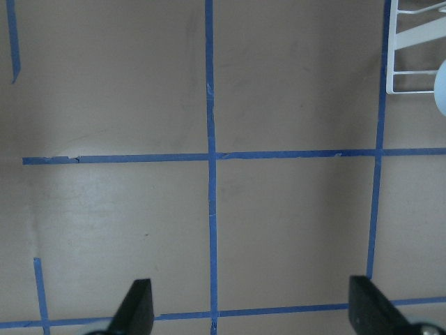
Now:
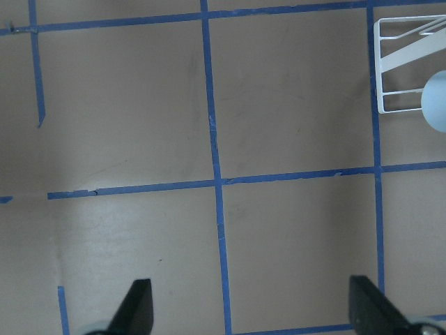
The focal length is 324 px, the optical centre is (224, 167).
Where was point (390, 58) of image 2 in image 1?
[406, 35]
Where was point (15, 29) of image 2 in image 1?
out of view
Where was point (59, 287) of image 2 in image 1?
[35, 259]
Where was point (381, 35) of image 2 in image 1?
[399, 8]
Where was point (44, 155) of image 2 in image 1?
[19, 115]
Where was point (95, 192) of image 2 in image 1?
[77, 159]
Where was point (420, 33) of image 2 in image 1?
[440, 9]
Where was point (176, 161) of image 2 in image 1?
[168, 131]
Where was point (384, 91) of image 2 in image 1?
[395, 69]
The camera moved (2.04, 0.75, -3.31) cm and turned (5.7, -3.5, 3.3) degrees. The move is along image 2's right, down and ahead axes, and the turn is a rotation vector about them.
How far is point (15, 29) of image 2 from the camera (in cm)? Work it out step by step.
Match in image 1: out of view, so can't triangulate
Depth ≈ 45.4 cm
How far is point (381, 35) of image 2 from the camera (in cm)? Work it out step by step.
Match in image 1: (399, 8)
Lens distortion: small
Without the rotation = (399, 8) rotated by (-5.7, 3.5, -3.3) degrees = (408, 32)
Shift in x = 408 − 381 = 27 px
Pixels from centre = 408 − 224 = 184 px
Depth = (focal length × move right − pixels from centre × move ahead) ÷ shift = (324 × 2.04 − 184 × (-3.31)) ÷ 27 = (660.96 − (-609.04)) ÷ 27 = 1270 ÷ 27 = 47.0 cm
